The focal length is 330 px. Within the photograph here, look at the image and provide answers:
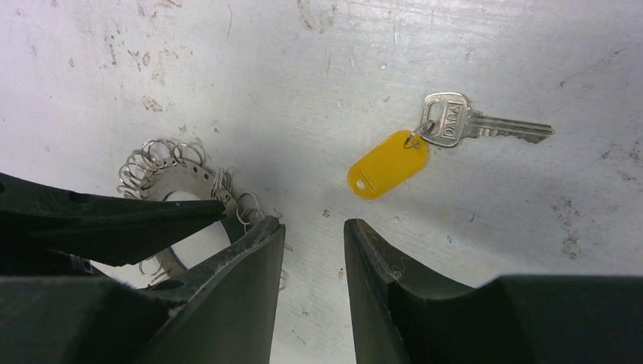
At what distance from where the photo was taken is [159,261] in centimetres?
31.5

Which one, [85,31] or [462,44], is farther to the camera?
[85,31]

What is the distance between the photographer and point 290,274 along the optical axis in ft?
0.77

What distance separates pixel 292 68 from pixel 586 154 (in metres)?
0.14

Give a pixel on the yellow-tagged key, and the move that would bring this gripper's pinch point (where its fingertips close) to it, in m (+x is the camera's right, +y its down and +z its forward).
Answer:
[387,162], offset (0.038, -0.028, 0.022)

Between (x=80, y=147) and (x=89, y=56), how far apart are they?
9.7 centimetres

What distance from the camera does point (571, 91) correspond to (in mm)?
127

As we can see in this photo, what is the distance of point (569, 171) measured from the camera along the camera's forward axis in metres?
0.14

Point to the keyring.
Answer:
(170, 171)

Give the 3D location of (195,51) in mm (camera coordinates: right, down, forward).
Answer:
(-80, -83, 210)

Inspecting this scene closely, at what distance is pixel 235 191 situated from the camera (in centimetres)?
23.3

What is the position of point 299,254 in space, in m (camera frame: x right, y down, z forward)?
(-0.014, 0.050, 0.225)

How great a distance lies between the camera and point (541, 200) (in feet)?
0.47

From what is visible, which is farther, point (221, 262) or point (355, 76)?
point (355, 76)

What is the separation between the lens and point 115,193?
314 millimetres

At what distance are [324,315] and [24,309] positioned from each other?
219mm

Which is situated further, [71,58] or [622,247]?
[71,58]

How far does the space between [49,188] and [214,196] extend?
10.4 cm

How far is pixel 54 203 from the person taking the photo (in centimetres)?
14.8
